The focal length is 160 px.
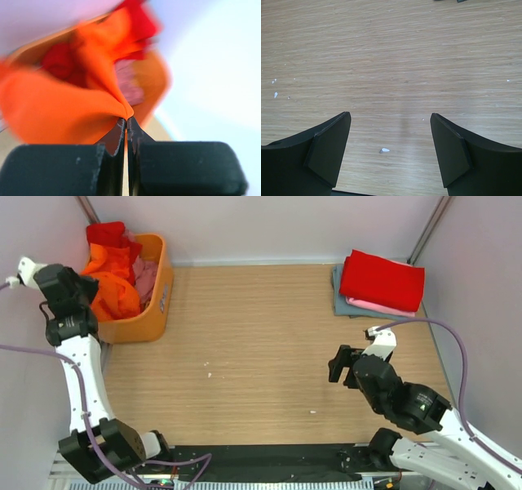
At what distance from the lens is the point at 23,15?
0.21 m

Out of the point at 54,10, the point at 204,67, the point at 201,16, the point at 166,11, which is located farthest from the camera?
the point at 204,67

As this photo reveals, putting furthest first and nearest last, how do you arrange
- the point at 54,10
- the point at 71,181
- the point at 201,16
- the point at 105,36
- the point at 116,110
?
the point at 201,16
the point at 105,36
the point at 54,10
the point at 116,110
the point at 71,181

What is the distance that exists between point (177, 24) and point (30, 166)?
1.663 feet

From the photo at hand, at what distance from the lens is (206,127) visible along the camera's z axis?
0.61 meters

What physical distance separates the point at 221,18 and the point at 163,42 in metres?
0.17

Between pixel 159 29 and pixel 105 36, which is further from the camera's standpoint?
pixel 159 29

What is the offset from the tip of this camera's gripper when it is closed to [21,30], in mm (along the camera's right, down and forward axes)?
(-160, -120, 87)

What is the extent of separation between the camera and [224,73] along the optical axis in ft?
1.53

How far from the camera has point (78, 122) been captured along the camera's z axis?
0.478 ft

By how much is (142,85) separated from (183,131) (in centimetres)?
29.0

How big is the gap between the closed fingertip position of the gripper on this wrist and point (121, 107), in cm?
1.2

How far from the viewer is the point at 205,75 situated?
1.636 feet

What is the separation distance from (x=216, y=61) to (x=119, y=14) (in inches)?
11.89

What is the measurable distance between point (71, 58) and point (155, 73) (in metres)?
0.28

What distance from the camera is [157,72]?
1.713ft

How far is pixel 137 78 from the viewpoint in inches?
22.80

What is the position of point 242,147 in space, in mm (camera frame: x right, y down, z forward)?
(410, 176, 579)

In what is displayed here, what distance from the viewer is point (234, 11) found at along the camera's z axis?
1.226 feet

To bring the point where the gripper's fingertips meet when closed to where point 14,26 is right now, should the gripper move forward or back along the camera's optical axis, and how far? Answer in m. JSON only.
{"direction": "forward", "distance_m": 0.068}

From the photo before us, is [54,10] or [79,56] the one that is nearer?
[54,10]

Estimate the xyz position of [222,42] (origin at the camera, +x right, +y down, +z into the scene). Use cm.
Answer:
(24.5, -14.9, 42.4)

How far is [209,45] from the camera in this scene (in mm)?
444

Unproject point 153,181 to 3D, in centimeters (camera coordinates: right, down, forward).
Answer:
(0.5, 1.7, 3.2)

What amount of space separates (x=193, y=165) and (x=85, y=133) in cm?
13.3

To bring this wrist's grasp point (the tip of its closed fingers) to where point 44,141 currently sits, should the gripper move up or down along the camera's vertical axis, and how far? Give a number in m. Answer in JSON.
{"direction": "down", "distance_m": 0.022}

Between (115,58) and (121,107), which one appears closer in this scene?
(121,107)
